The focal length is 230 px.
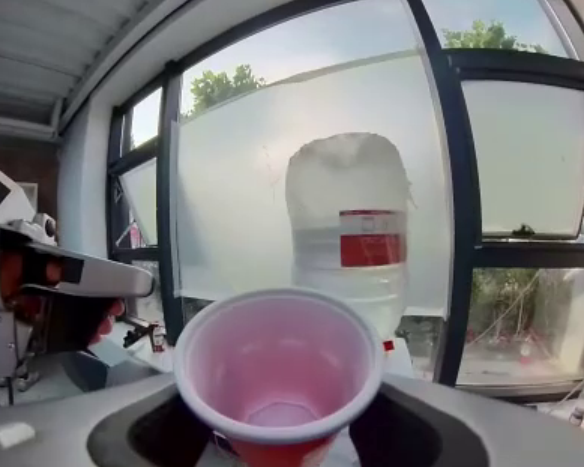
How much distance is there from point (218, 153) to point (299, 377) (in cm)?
144.6

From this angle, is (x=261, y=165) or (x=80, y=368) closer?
(x=80, y=368)

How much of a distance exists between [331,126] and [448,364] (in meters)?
1.170

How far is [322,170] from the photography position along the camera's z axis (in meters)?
0.414

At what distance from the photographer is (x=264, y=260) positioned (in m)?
1.196

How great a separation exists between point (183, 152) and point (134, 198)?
75.6cm

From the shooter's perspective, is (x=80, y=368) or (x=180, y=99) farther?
(x=180, y=99)

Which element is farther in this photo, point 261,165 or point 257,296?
point 261,165

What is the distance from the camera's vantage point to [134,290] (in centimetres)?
15.3

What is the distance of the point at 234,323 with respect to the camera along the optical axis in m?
0.089

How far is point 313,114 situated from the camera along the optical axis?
1.094m

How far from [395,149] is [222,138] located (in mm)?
1188

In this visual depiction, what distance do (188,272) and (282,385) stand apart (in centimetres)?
154.0

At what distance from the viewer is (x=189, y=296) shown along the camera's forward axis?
1.443m

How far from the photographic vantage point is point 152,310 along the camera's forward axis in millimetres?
1678

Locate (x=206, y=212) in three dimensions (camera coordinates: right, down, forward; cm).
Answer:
(-53.8, -14.0, 137.6)

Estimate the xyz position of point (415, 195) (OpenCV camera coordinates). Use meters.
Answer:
(0.519, -0.166, 0.904)

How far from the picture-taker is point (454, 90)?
29.51 inches

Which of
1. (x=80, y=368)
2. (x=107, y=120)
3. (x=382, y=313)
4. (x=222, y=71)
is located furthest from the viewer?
(x=107, y=120)

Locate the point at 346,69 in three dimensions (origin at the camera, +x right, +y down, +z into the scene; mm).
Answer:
(275, -826, 1020)

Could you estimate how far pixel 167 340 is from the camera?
140.7 cm

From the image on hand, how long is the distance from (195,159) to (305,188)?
1265 millimetres

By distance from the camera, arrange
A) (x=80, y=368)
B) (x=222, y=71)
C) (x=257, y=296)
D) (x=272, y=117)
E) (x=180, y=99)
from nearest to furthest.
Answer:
1. (x=257, y=296)
2. (x=80, y=368)
3. (x=272, y=117)
4. (x=222, y=71)
5. (x=180, y=99)
